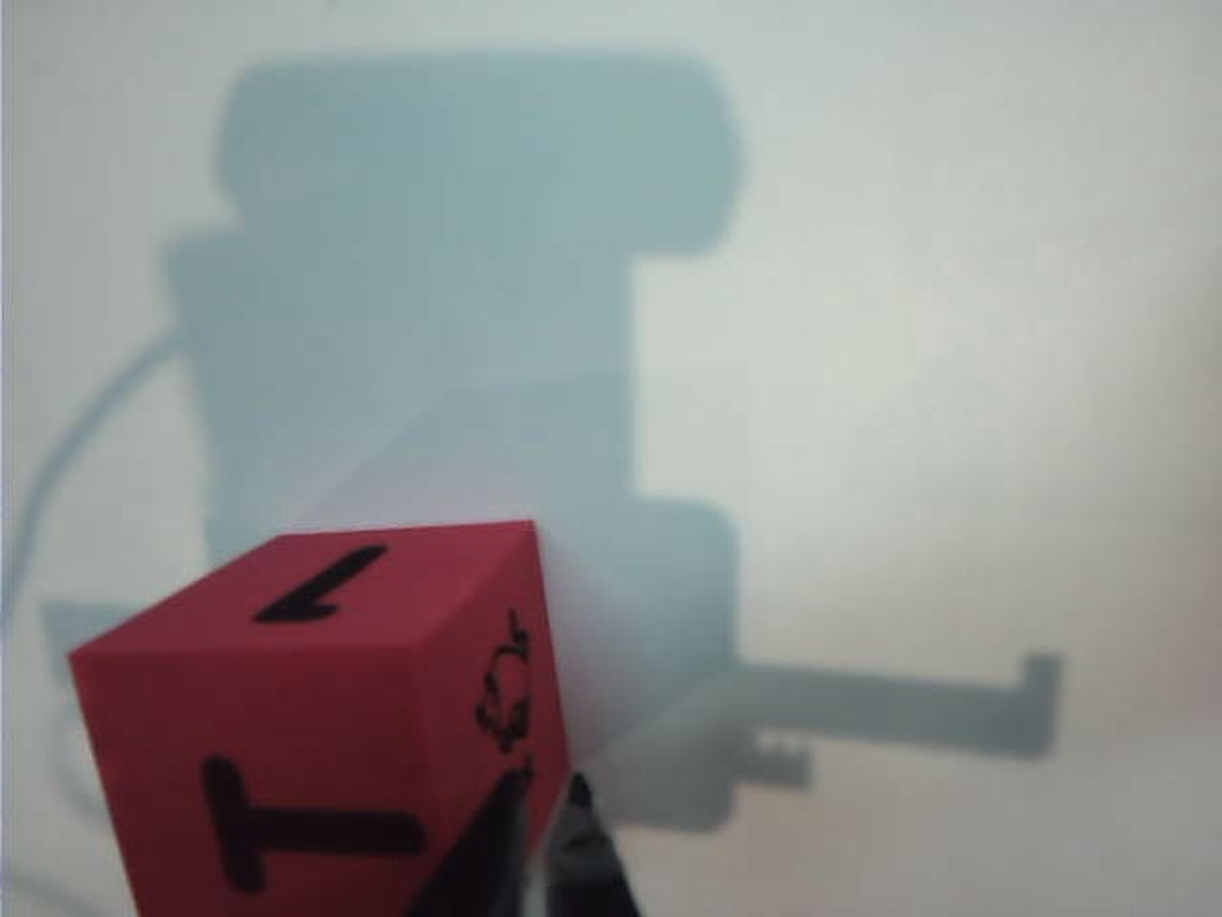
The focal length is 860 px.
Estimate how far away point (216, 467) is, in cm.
16.4
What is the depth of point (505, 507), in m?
0.155
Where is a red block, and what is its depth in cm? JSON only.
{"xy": [308, 721], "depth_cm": 9.8}
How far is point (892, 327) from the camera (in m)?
0.136
